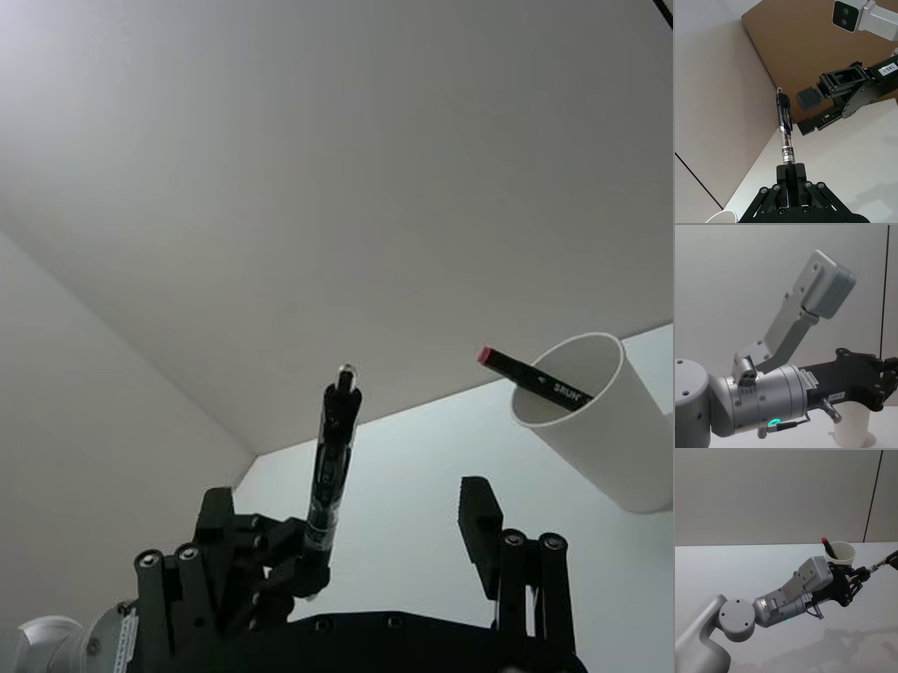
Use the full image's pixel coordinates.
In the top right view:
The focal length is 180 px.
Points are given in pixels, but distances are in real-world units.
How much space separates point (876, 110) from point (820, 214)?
602mm

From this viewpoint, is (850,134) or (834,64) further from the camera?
(834,64)

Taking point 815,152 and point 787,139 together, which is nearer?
point 787,139

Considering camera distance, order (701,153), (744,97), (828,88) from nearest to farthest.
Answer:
(828,88) < (701,153) < (744,97)

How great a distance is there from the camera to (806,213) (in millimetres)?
108

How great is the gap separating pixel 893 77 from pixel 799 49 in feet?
1.972

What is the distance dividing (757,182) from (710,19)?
1.947 ft

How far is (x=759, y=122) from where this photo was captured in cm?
77.0

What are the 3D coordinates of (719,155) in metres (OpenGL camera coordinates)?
(-0.209, -0.135, -0.566)

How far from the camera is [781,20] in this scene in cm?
72.9

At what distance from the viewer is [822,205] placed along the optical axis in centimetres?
12.3

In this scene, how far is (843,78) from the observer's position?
17.7 cm

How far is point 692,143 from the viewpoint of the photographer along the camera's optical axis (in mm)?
501

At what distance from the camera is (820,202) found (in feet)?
0.413

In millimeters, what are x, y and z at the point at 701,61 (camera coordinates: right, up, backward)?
(-277, 165, -587)

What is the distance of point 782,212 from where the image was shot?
0.111 metres

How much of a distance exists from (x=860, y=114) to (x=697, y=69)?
1.873 ft
